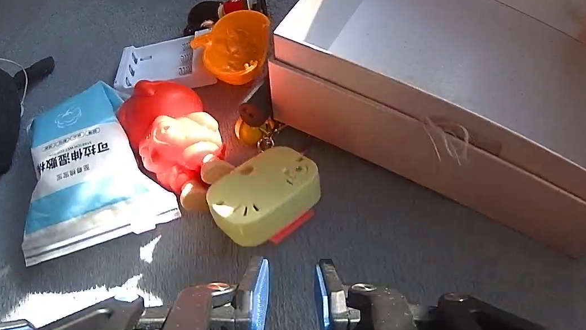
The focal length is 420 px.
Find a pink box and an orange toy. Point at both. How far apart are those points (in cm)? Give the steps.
Pink box: at (469, 61), depth ≈ 26.7 cm
Orange toy: at (182, 150), depth ≈ 22.2 cm
Offset in the image plane ≈ 19.4 cm
Depth offset = 26.7 − 22.2 = 4.5 cm
Distance = √(offset in the image plane² + depth offset²) = √(19.4² + 4.5²) = 19.9 cm
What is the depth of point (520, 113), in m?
0.244
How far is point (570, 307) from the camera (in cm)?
17.8
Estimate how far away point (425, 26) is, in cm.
28.3
